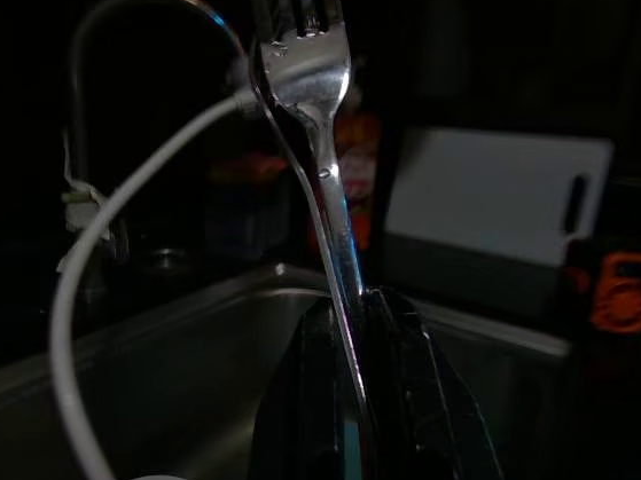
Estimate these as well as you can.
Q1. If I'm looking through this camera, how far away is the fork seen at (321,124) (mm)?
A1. 116 mm.

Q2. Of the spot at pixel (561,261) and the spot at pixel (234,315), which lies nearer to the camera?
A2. The spot at pixel (234,315).

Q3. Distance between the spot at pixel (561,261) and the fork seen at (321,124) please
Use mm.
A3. 647 mm.

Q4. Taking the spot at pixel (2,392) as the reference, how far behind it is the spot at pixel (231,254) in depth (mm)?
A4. 278 mm.

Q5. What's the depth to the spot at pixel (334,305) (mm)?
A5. 98 mm.

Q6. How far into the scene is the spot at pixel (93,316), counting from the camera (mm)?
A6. 470 mm.

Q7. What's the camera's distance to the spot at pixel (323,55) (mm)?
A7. 118 mm.

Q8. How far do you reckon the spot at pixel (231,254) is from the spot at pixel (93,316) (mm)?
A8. 212 mm.

